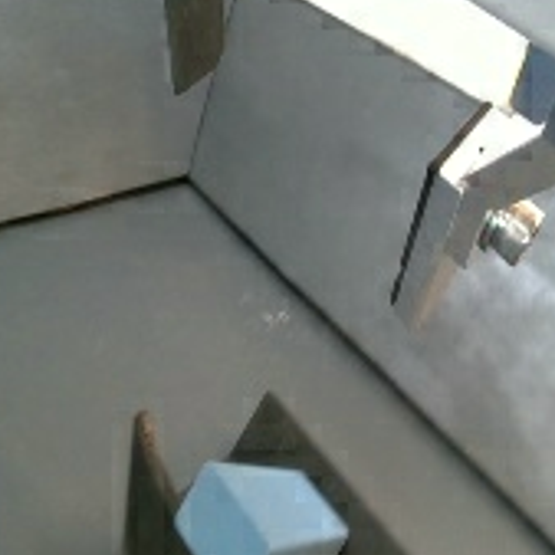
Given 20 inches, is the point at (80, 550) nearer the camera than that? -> yep
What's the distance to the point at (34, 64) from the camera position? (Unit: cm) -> 45.0
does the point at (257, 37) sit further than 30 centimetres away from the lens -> yep
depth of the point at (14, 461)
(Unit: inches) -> 11.5
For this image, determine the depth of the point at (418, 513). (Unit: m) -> 0.344
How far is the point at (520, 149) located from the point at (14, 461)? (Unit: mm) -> 297
